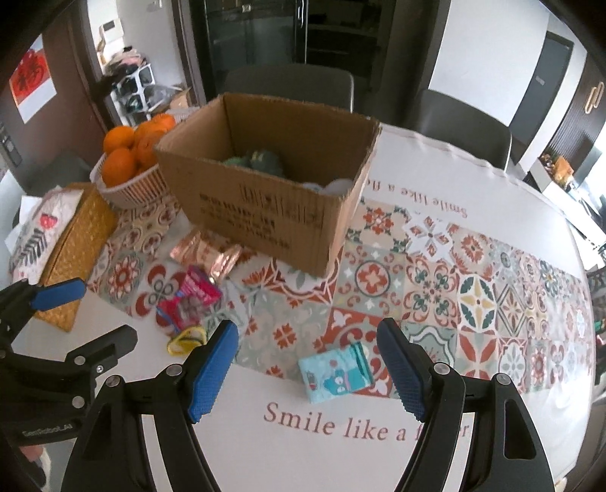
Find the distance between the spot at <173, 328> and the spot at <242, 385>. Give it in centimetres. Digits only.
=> 11.7
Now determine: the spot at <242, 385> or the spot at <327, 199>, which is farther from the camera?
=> spot at <242, 385>
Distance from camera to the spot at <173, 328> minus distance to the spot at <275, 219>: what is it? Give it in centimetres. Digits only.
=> 3.9
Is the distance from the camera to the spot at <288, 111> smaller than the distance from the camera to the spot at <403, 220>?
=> Yes.
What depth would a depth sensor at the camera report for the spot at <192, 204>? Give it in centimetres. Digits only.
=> 27.3
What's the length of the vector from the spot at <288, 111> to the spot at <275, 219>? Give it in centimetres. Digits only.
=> 15.8
